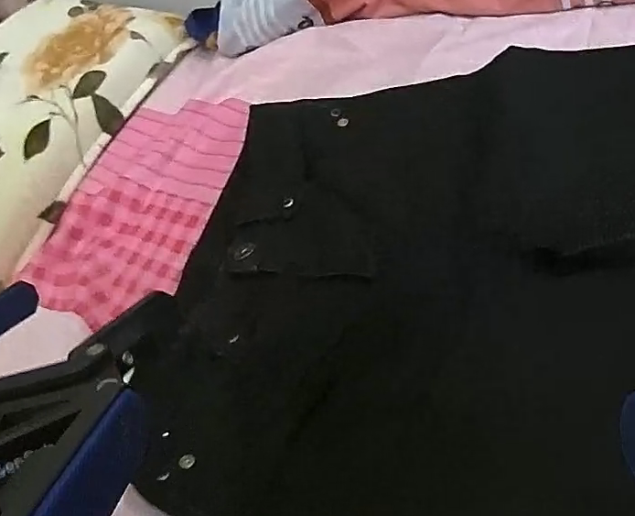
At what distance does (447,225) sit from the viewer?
1.156 feet

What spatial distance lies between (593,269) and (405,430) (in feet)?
0.445

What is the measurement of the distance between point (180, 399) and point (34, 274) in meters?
0.290

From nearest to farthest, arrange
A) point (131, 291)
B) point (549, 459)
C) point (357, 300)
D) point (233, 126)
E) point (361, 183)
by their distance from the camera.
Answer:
point (549, 459), point (357, 300), point (361, 183), point (131, 291), point (233, 126)

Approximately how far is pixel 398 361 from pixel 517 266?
0.087 metres

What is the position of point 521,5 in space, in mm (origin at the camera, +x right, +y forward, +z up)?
(191, 475, 242)

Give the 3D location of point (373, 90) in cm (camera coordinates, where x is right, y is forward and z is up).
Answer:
(5.1, 50.5, 15.5)

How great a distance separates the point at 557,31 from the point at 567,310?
293mm

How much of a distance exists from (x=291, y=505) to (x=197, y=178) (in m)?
0.354

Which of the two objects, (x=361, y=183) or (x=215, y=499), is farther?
(x=361, y=183)

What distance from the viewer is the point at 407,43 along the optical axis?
20.62 inches

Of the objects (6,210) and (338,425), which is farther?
(6,210)

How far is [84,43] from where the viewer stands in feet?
2.294

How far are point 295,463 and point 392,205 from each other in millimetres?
186

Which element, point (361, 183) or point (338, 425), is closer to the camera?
point (338, 425)

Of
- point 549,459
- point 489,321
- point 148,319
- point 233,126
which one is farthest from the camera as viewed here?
point 233,126

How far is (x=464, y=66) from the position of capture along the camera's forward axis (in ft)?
1.536

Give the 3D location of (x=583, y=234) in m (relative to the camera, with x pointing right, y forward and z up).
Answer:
(0.150, 0.294, 0.012)

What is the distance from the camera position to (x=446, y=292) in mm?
322

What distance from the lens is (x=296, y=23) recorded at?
0.612 meters

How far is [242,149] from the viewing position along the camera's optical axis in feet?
1.707

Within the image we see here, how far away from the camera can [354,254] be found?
374 mm

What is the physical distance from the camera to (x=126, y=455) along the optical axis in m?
0.105
